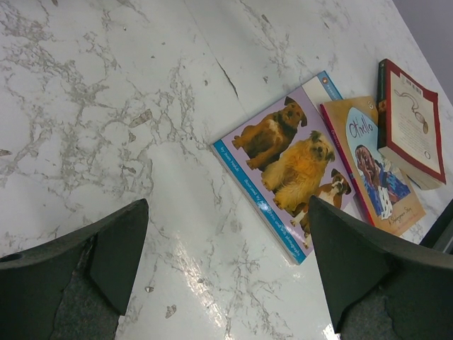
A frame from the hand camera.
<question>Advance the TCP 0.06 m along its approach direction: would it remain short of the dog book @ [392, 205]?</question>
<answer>yes</answer>
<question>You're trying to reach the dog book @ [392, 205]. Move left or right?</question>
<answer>right</answer>
